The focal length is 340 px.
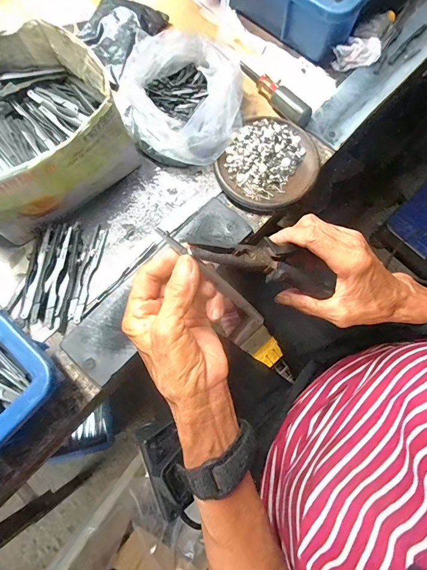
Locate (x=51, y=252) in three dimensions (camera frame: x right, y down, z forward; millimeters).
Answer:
(-165, -33, 342)

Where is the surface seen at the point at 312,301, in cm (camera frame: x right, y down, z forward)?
(8.4, 1.4, 28.5)

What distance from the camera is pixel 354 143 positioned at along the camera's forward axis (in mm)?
1018

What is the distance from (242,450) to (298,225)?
18.4 centimetres

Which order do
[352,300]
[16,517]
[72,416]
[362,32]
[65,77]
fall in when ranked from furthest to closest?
[16,517], [362,32], [65,77], [72,416], [352,300]

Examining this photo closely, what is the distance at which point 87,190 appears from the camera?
351 mm

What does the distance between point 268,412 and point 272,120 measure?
337mm

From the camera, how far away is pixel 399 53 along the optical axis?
41.7 cm

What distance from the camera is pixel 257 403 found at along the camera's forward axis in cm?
40.2

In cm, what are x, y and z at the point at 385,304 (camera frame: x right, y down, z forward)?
(14.4, 1.6, 28.1)

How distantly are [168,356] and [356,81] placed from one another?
0.40 meters

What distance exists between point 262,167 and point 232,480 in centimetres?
29.6

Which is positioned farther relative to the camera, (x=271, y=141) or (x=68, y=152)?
(x=271, y=141)

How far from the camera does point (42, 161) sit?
27.9 centimetres

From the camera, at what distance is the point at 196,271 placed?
0.775ft

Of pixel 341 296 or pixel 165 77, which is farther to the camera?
pixel 165 77

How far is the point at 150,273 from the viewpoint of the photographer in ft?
0.81

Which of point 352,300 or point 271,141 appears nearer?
point 352,300

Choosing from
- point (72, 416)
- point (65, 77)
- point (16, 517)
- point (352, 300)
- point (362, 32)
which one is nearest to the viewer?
point (352, 300)

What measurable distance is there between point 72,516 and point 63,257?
79.9cm

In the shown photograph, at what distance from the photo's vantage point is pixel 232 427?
0.25 metres

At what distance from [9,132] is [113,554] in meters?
0.72

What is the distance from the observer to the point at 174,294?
226 mm
